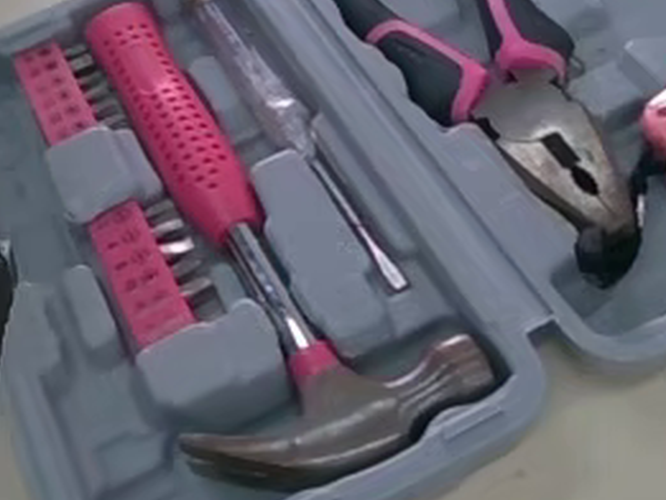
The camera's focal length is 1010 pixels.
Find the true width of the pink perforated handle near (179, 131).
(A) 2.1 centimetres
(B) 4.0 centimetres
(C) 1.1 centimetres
A

